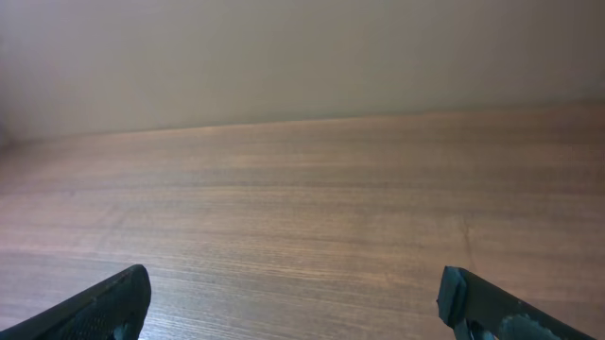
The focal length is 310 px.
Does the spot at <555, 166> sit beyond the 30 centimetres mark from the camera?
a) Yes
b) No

a

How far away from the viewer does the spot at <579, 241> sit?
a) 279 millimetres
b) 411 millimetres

a

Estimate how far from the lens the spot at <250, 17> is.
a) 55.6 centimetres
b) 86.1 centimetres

a

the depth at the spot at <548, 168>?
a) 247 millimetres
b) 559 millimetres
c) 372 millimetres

c

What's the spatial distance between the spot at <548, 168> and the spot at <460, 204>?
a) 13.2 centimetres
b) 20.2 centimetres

a

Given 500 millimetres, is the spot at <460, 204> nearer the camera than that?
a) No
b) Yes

b

